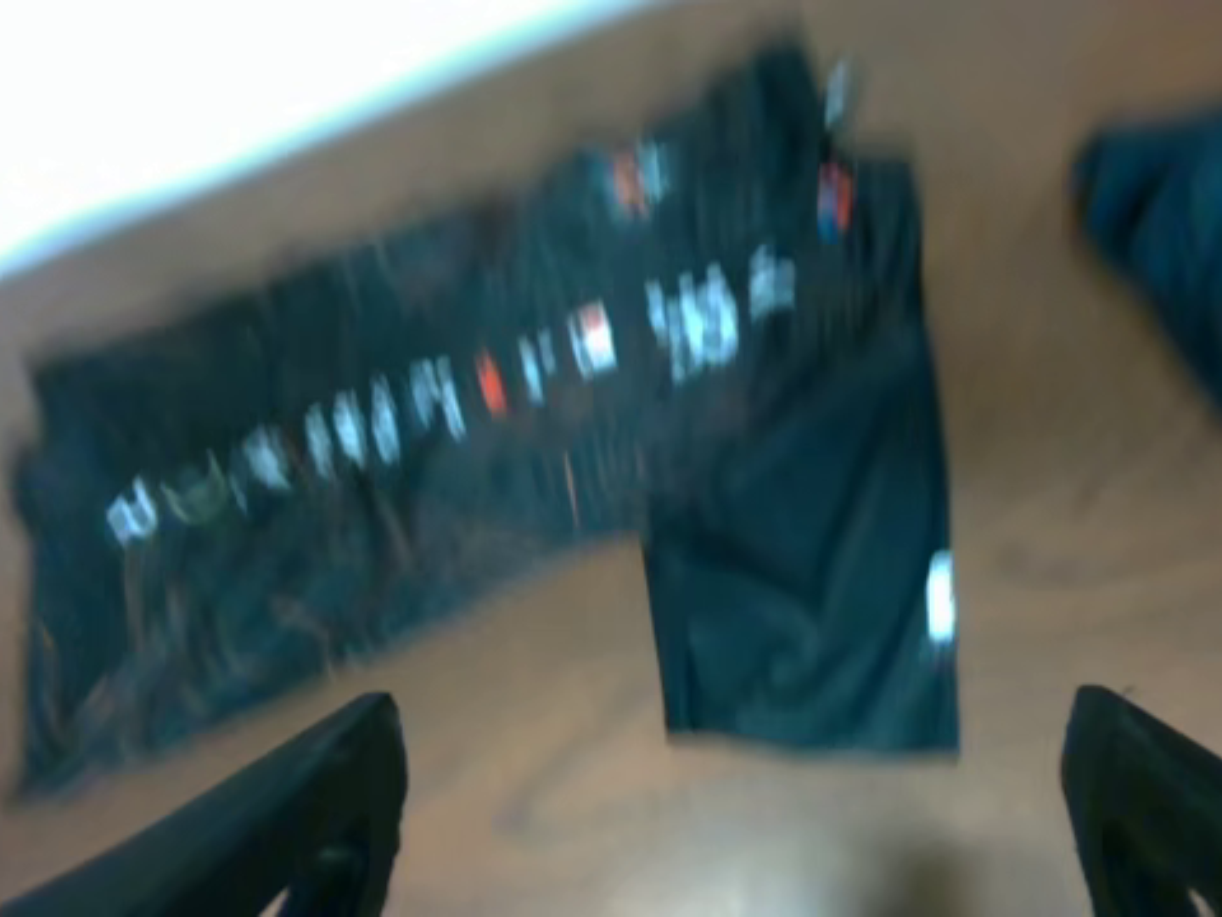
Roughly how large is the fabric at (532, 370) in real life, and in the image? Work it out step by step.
Physical span ~ 66.2 cm
Edges: (33, 587), (914, 206)
Span in pixels = sqrt((914 - 33)**2 + (587 - 206)**2) = 960 px
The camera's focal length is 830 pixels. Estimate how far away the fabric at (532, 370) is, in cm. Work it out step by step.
Distance from the camera = focal length * physical span / span in pixels = 830 * 66.2 / 960 = 57.2 cm
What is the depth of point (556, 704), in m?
0.474
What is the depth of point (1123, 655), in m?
0.427
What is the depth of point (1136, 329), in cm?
49.3
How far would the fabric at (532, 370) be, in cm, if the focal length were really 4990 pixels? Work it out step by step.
Distance from the camera = focal length * physical span / span in pixels = 4990 * 66.2 / 960 = 344.1 cm
